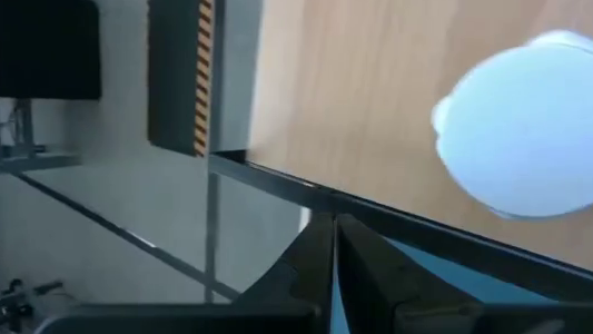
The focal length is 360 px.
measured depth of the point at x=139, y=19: 1.88 m
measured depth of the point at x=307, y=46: 0.21 m
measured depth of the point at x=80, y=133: 2.42 m
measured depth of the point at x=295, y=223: 1.41 m
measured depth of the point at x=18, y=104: 2.38 m
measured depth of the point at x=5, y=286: 3.81 m
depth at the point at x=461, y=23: 0.16 m
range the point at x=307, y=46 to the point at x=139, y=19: 1.99 m
